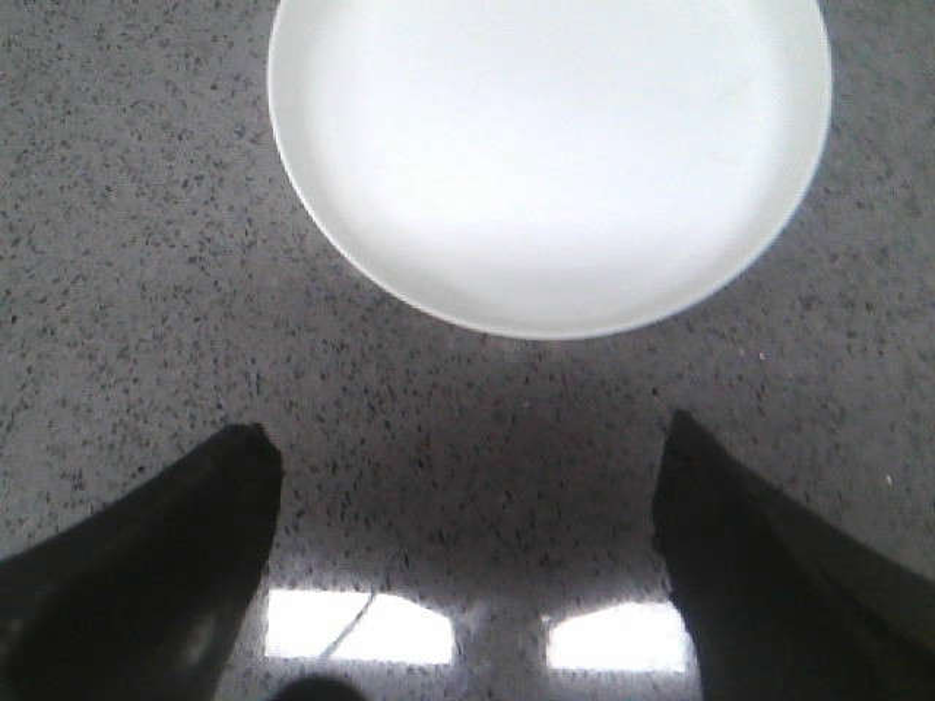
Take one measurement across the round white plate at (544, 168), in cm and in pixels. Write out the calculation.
Actual span: about 16.8 cm
Edges: (287, 169), (814, 169)
Apparent span = 814 - 287 = 527 px
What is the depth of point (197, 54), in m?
0.273
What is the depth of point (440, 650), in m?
0.216
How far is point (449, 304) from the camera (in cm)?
22.9
